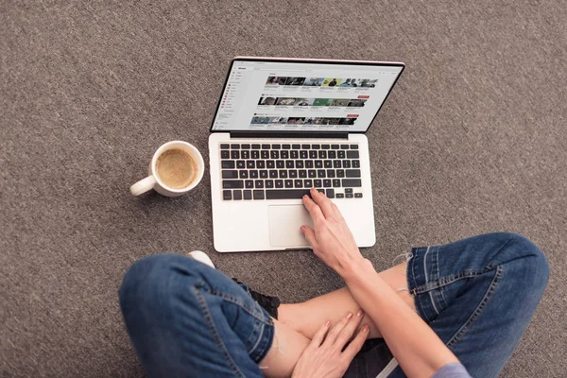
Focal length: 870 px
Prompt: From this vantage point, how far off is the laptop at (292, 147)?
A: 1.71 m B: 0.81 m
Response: A

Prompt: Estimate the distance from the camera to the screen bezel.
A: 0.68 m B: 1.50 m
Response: B

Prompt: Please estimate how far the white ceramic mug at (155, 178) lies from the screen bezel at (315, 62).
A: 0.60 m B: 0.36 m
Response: B

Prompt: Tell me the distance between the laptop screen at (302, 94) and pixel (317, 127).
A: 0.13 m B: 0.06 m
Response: A

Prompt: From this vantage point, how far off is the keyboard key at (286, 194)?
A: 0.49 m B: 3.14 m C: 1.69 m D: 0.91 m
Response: C

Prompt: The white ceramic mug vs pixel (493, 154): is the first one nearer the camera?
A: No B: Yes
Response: B

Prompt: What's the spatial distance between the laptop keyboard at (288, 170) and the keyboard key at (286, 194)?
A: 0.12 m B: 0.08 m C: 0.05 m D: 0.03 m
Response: C

